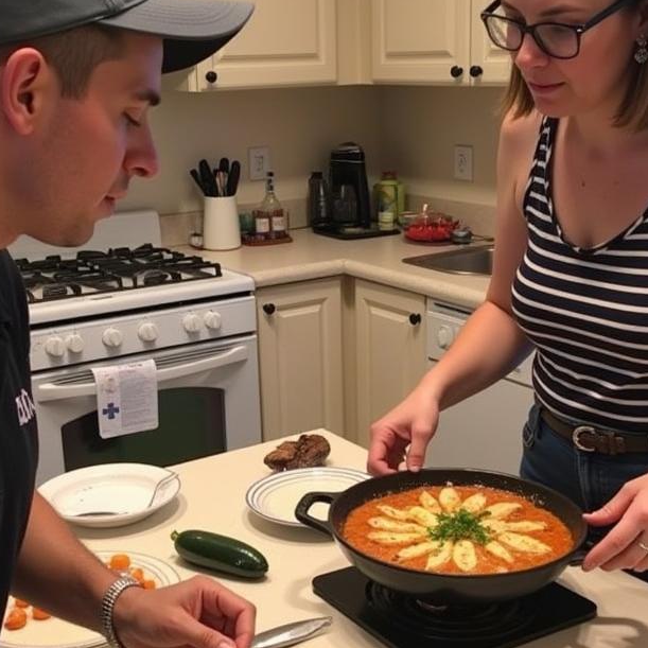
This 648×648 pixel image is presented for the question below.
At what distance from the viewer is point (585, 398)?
156 cm

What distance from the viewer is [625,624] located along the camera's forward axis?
4.25 ft

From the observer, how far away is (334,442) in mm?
1903

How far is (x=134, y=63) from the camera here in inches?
38.3

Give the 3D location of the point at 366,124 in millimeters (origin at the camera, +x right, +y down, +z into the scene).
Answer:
(167, -787, 4332)

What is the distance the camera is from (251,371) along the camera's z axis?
3.33 metres

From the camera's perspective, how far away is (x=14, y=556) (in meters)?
1.09

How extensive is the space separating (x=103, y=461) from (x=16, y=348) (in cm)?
194

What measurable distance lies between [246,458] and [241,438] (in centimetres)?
150

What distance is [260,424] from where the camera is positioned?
3.42 meters

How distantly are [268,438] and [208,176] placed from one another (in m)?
0.98

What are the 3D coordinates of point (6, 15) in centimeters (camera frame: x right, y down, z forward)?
(-26, -25, 89)

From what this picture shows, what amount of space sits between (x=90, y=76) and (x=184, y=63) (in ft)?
0.71

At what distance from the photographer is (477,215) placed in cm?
391

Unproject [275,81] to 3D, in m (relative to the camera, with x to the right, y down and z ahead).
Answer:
(-0.16, -0.80, 3.63)

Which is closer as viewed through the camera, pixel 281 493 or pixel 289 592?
pixel 289 592

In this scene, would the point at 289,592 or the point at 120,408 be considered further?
the point at 120,408

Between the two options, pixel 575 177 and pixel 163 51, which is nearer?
pixel 163 51

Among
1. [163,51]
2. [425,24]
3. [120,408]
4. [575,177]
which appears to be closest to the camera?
[163,51]

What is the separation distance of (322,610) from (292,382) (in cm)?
217

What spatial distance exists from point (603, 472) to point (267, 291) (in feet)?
6.36

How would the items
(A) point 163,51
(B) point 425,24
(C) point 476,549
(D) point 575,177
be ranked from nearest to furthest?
(A) point 163,51 → (C) point 476,549 → (D) point 575,177 → (B) point 425,24

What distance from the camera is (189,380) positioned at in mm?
3190
